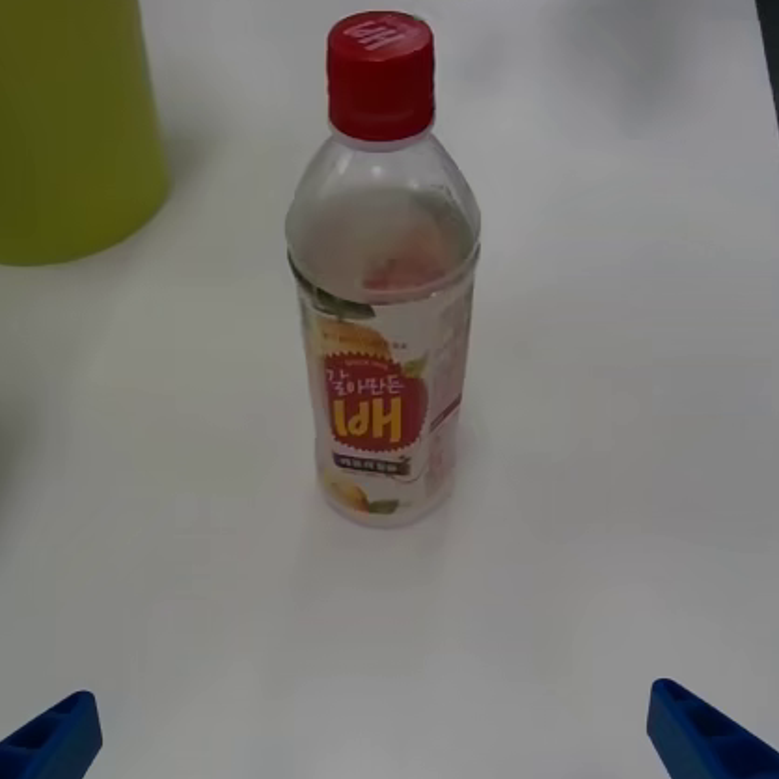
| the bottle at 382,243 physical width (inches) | 2.4 |
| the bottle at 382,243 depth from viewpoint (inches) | 9.0 |
